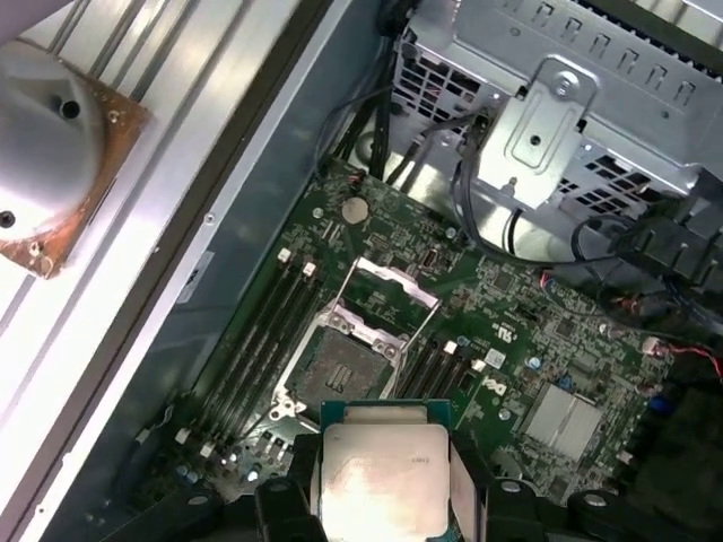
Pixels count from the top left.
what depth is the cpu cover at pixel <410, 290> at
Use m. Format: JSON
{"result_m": 0.286}
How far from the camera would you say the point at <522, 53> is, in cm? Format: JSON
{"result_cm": 26.0}
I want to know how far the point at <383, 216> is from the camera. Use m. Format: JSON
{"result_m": 0.338}
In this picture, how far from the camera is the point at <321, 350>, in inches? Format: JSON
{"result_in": 13.0}
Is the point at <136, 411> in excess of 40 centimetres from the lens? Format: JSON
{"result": false}
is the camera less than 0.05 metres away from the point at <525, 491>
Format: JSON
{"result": false}
